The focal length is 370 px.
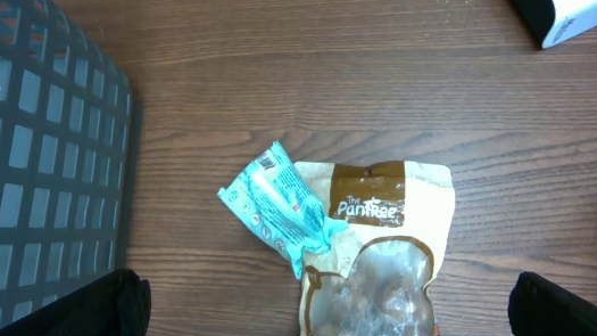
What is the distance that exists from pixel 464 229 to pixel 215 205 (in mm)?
247

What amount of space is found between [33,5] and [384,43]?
0.30 metres

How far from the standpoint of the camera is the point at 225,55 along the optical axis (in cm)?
41.3

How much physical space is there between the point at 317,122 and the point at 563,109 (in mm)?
245

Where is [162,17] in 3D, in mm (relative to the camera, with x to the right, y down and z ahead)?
(-158, -175, 434)

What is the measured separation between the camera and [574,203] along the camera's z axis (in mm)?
332

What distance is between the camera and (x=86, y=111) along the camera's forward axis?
0.30 m

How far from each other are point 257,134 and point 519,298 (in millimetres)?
326

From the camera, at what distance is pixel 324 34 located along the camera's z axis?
40.0 cm

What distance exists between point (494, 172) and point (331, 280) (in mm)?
188

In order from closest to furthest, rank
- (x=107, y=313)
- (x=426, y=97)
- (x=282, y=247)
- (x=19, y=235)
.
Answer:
1. (x=107, y=313)
2. (x=19, y=235)
3. (x=282, y=247)
4. (x=426, y=97)

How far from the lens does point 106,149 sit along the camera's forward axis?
0.33m

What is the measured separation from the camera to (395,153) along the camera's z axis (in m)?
0.37

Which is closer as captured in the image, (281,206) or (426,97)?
(281,206)

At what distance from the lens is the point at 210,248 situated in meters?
0.38

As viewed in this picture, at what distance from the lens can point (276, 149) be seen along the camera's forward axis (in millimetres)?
363

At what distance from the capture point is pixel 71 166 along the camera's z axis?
28.0 cm

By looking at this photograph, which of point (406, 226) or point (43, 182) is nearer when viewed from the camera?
point (43, 182)

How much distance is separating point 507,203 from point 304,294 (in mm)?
211

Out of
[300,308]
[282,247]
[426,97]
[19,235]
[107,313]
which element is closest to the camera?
[107,313]

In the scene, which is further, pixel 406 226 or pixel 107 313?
pixel 406 226

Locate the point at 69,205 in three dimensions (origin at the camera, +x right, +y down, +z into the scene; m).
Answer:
(-0.167, 0.027, 0.280)

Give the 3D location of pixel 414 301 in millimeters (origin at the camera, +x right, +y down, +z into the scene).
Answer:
(99, 113, 310)
